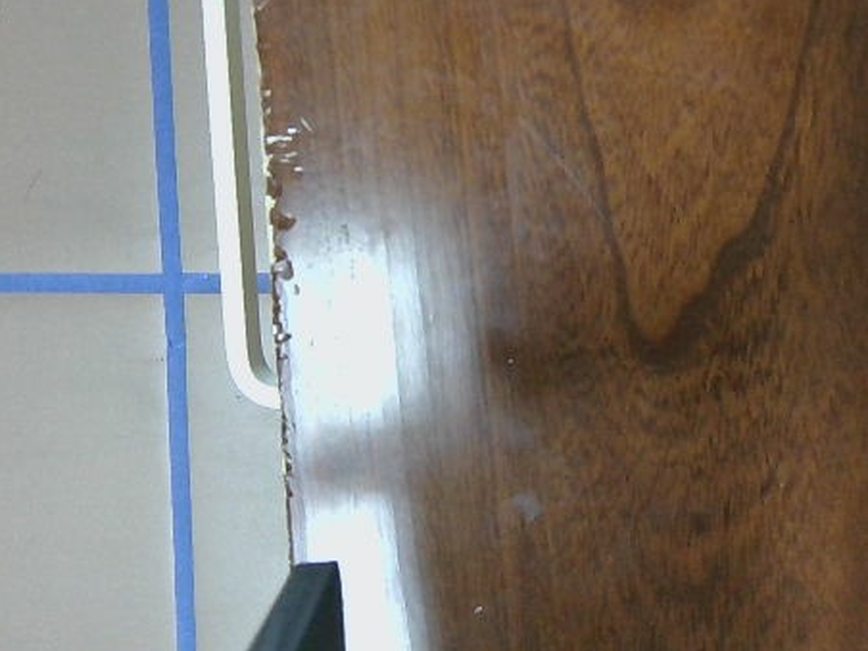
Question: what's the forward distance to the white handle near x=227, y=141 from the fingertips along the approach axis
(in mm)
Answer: About 135 mm.

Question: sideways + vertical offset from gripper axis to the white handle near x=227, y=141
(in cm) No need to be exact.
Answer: Go 11 cm to the left and 8 cm up.

